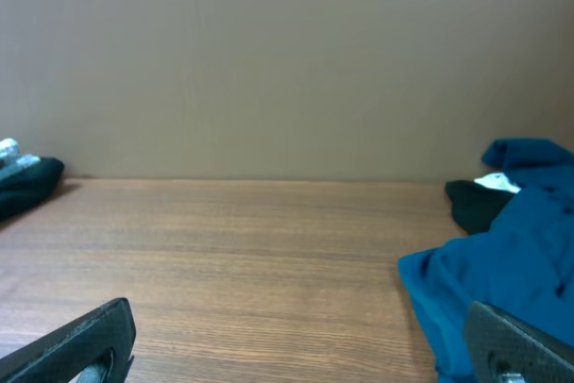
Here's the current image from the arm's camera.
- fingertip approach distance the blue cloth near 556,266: 224 mm
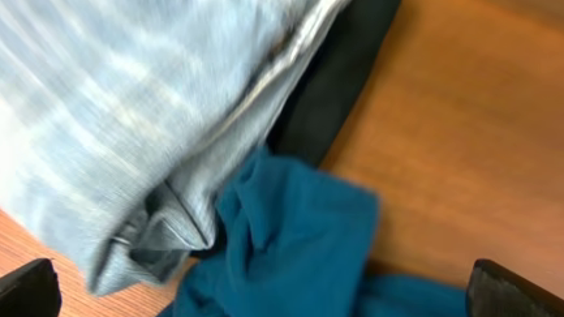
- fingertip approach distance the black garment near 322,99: 183 mm
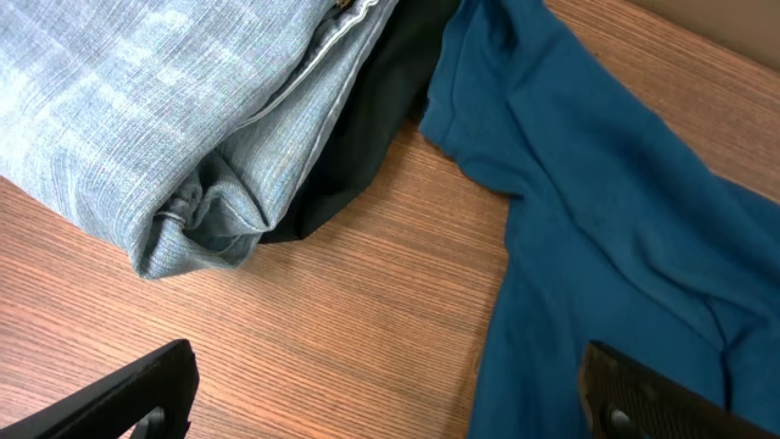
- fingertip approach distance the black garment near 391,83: 181 mm
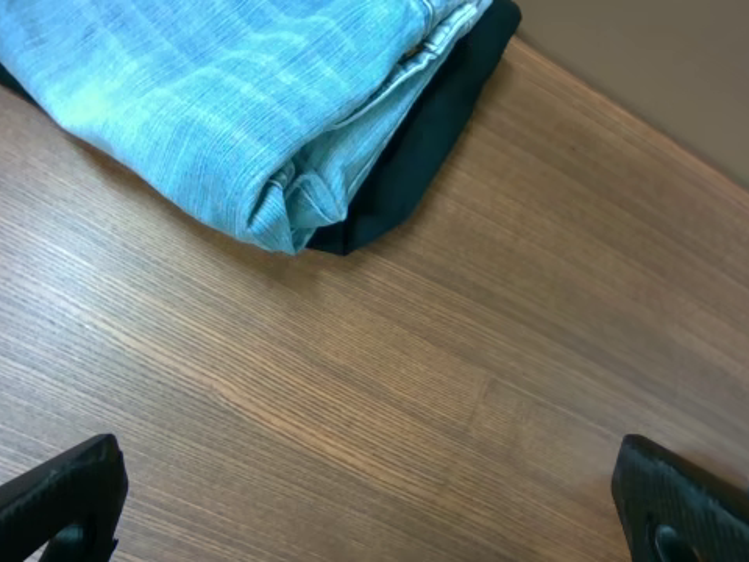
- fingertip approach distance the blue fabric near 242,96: 202 mm
